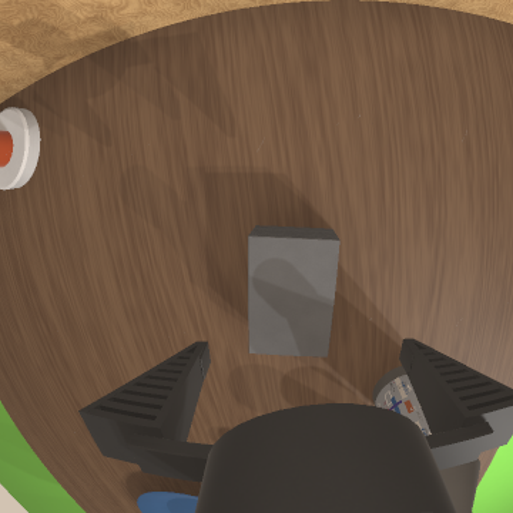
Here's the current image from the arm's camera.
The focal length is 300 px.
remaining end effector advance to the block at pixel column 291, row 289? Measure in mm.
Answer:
72
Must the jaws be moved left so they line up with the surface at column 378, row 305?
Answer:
No.
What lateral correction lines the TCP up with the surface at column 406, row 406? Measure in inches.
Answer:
right by 3.7
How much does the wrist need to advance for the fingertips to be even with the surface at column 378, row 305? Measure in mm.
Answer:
112
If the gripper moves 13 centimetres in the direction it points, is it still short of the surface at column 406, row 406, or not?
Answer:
No.
